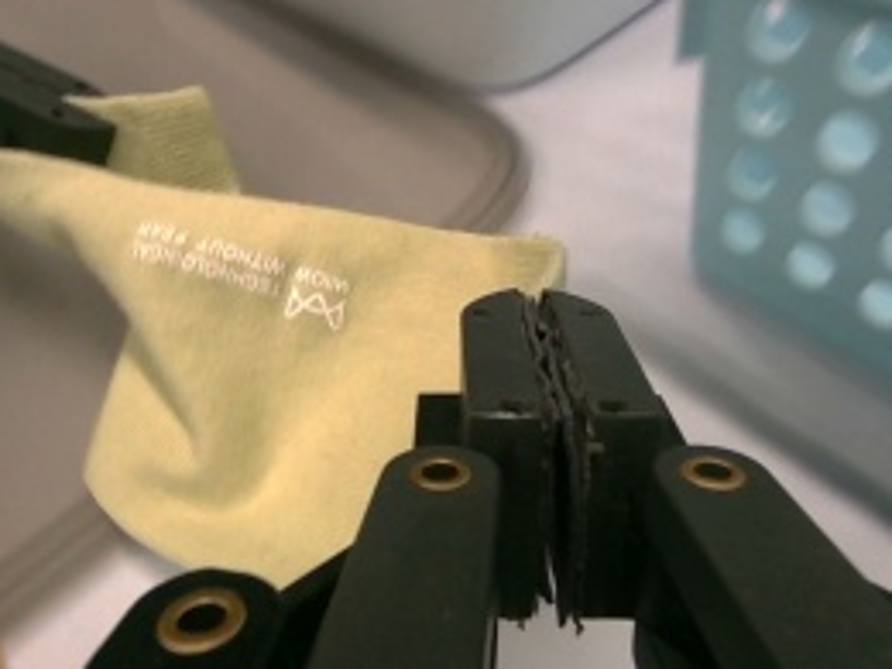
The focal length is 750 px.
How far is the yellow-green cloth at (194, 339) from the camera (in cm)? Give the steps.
True size: about 6.4 cm
Edges: (118, 524), (252, 201)
Apparent size = sqrt((252 - 118)^2 + (524 - 201)^2) = 350 px
Distance = focal length * true size / apparent size = 750 * 6.4 / 350 = 13.7 cm
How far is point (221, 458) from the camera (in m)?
0.131
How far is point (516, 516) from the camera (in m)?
0.077
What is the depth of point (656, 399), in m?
0.076
